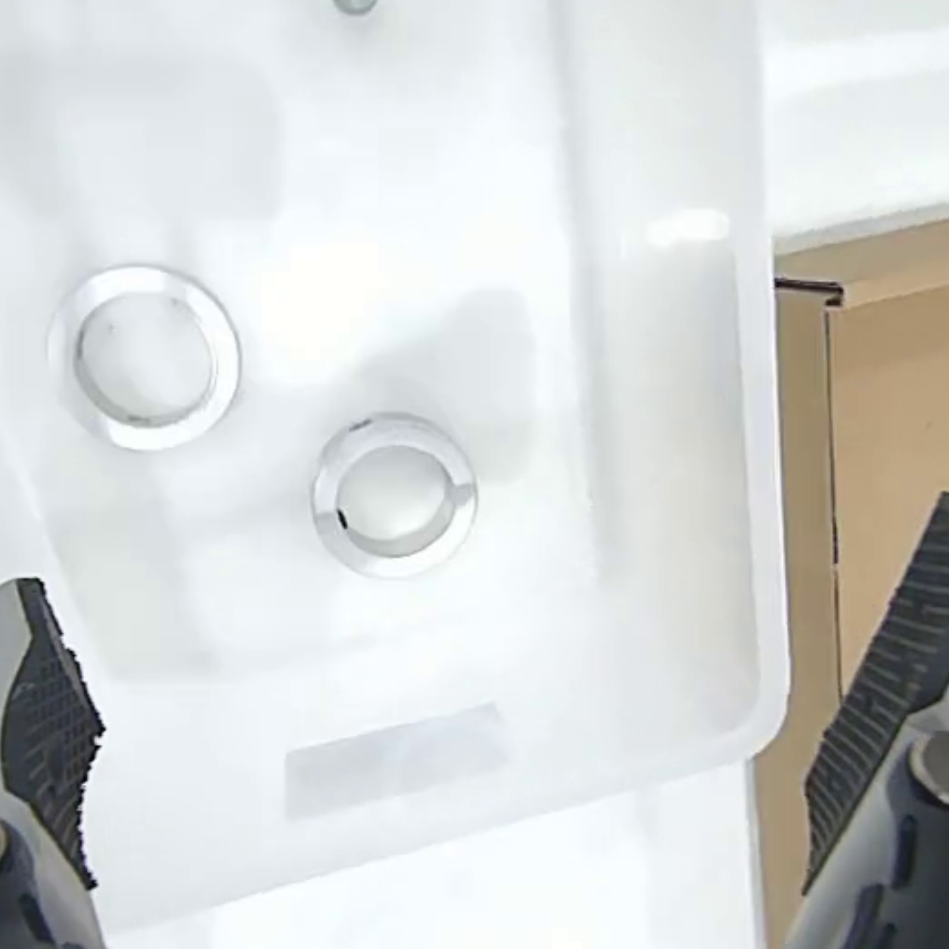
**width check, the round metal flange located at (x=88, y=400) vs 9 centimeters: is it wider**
no

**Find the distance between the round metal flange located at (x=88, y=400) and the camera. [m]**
0.241 meters or so.

